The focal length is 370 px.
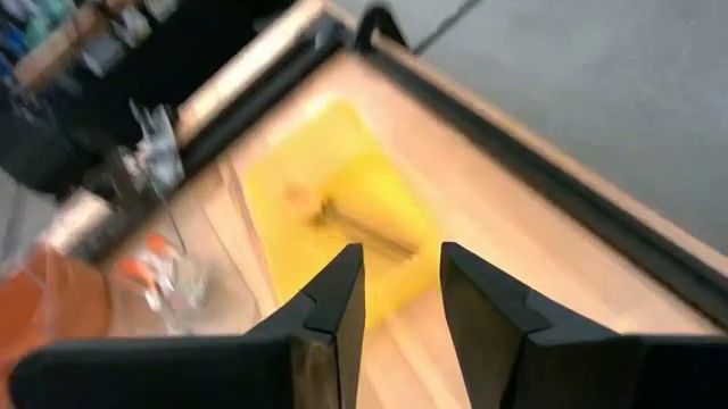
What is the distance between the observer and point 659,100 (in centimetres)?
105.8

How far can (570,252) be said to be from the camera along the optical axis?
25.8 cm

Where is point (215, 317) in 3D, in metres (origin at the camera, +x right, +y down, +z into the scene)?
(-0.152, 0.120, 0.380)

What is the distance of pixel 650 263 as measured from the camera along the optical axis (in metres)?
0.227

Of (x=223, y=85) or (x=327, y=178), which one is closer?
(x=327, y=178)

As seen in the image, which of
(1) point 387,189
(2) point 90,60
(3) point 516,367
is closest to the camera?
(3) point 516,367

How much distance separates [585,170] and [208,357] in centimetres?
30.1

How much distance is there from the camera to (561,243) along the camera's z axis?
26.4 cm

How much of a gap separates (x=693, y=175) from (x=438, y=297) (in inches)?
40.48

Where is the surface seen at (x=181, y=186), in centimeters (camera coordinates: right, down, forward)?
(-25.3, -2.1, 51.5)

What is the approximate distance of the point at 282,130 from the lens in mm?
480

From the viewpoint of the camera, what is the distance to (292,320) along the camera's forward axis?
0.205ft

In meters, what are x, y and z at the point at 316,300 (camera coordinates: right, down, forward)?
(-0.009, 0.019, 0.069)

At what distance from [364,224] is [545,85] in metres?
1.182

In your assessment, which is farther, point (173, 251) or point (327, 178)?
point (173, 251)

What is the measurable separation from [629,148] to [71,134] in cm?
125.3

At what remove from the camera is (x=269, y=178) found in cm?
36.5

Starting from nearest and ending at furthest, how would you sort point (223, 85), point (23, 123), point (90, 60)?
point (23, 123)
point (223, 85)
point (90, 60)

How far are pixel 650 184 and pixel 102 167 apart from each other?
3.928 ft

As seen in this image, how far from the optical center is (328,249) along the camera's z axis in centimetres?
35.3

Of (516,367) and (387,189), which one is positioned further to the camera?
(387,189)

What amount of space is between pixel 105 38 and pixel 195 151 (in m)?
1.374

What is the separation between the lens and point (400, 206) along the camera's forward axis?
0.337m
